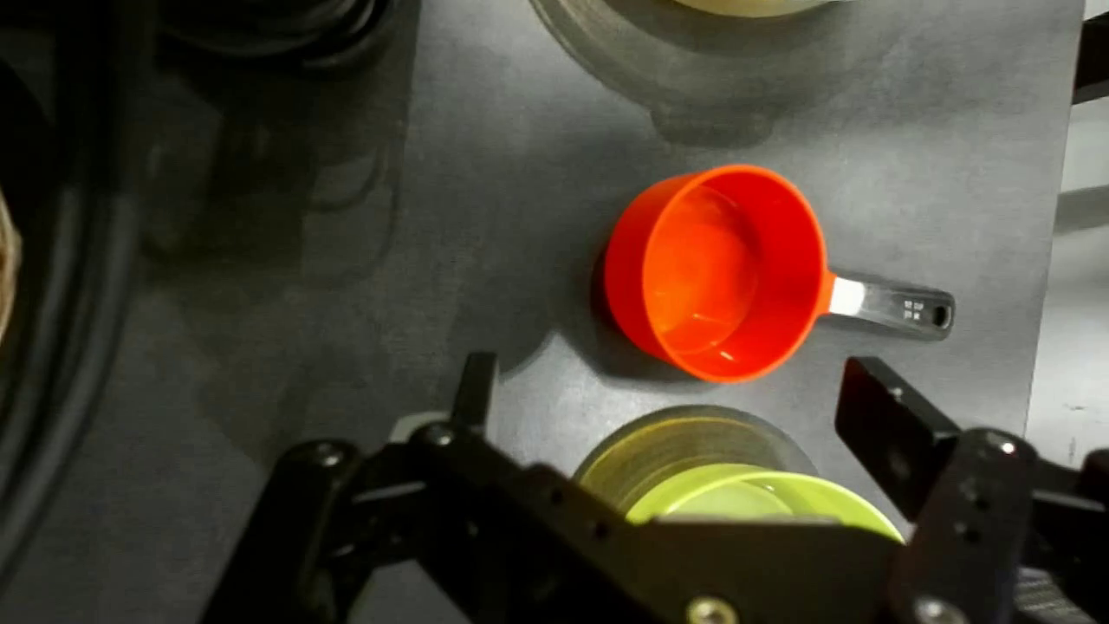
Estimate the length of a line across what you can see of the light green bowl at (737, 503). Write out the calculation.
Actual span ≈ 8.2 cm
Edge pixels: (649, 490), (873, 506)
Span in pixels = √((873 − 649)² + (506 − 490)²) = 225 px
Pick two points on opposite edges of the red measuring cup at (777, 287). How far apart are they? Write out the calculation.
Actual span ≈ 6.8 cm
Edge pixels: (752, 165), (791, 353)
Span in pixels = √((791 − 752)² + (353 − 165)²) = 192 px
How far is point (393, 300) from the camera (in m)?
0.250
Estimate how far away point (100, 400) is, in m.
0.243
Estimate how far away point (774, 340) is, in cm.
23.6
